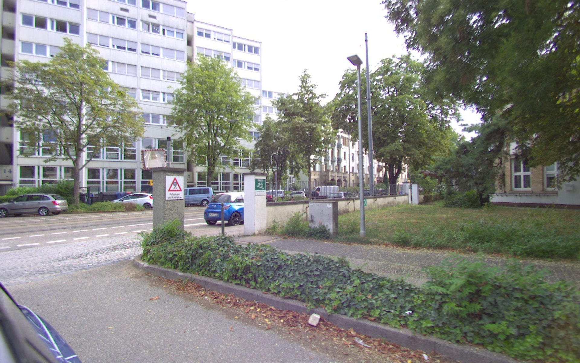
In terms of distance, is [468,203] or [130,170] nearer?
[468,203]

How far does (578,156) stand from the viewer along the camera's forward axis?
8.01m

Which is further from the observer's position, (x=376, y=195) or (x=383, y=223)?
(x=376, y=195)

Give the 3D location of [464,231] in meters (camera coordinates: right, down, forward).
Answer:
(4.39, 1.22, 7.38)

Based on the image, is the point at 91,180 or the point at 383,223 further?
the point at 91,180

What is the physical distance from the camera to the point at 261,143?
140ft

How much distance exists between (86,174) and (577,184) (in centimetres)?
4236

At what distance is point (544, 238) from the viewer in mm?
6231

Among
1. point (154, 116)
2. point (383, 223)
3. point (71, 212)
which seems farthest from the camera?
point (154, 116)

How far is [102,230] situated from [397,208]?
15725mm

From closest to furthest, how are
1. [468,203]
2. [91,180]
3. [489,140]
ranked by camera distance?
[489,140] → [468,203] → [91,180]

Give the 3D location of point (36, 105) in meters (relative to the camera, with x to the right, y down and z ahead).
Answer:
(-16.34, -4.80, 19.75)

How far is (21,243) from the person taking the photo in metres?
9.48

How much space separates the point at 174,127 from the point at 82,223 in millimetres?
20592

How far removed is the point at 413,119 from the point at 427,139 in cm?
274

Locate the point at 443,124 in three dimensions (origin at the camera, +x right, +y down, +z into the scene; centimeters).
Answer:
(1672, -579, 3196)

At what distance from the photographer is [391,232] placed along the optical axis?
852cm

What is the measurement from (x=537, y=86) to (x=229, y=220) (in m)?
10.8

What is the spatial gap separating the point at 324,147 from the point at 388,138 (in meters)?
11.0

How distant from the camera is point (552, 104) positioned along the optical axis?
6.90 meters

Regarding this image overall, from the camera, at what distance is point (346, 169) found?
3023 inches

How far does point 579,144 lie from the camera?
26.7ft

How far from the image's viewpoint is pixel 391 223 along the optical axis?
408 inches
